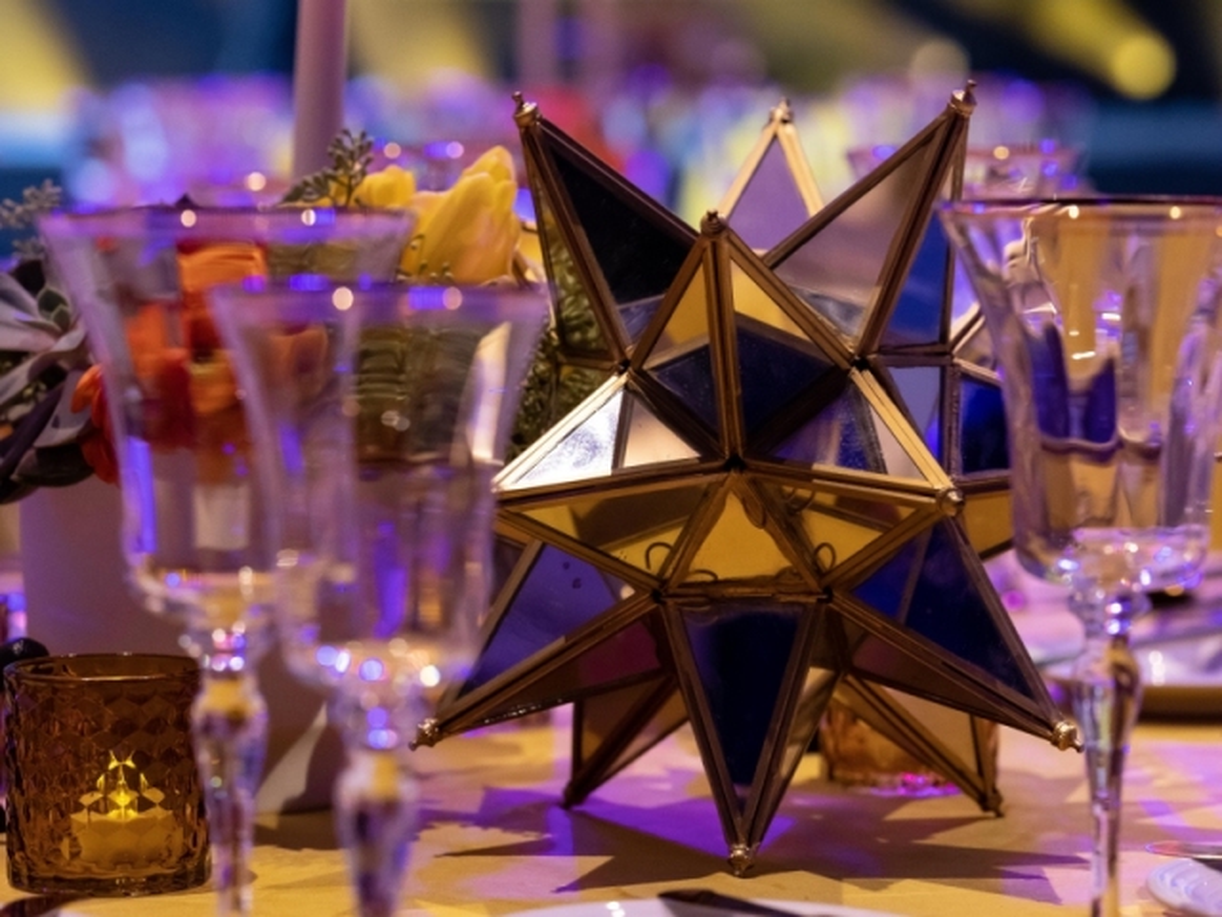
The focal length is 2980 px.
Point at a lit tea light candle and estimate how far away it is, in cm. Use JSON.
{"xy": [125, 822], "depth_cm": 104.4}
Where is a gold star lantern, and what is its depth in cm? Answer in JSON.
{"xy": [739, 493], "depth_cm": 108.4}
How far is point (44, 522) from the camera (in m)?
1.16
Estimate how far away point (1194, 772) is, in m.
1.24
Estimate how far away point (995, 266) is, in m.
0.89
